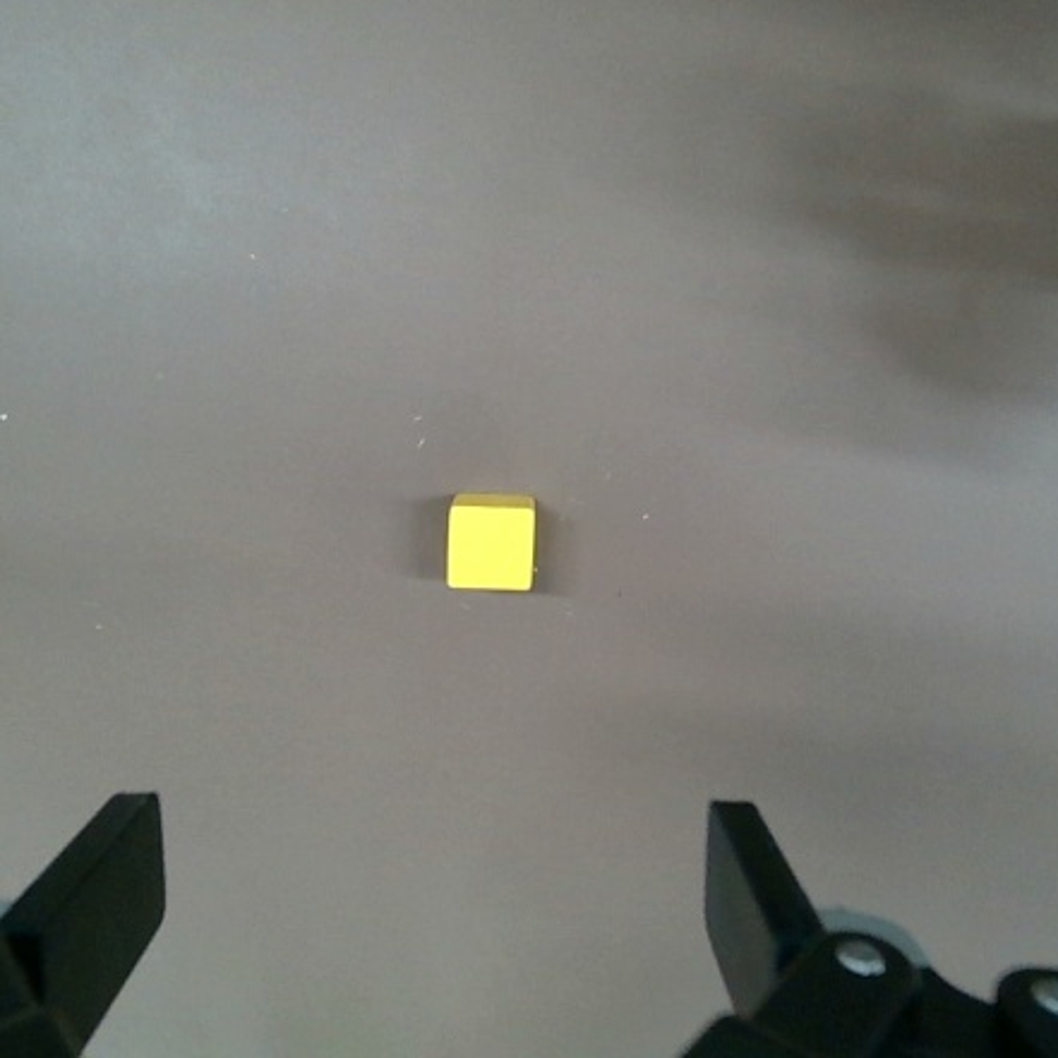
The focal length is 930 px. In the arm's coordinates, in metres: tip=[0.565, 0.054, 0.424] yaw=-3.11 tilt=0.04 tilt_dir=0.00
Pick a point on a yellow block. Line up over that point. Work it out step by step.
Yellow block: pixel (490, 548)
Where the gripper would land: (504, 514)
Offset right in the image ≈ -0.009 m
Offset up in the image ≈ -0.019 m
Image right, in the arm's axes = (cos(yaw), sin(yaw)) = (cos(-3.11), sin(-3.11)) = (-1.000, -0.032)
Image up, in the arm's axes = (-sin(yaw), cos(yaw)) = (0.032, -1.000)
Move = offset right × image right + offset up × image up = -0.009 × (-1.000, -0.032) + (-0.019) × (0.032, -1.000) = (0.008, 0.019) m
Goal = tip + move = (0.565, 0.054) + (0.008, 0.019) = (0.573, 0.073) m
Length of the move = √(0.008² + 0.019²) = 0.021 m
Lined up before moving (within 0.02 m)? 0.021 ≥ 0.02, so no
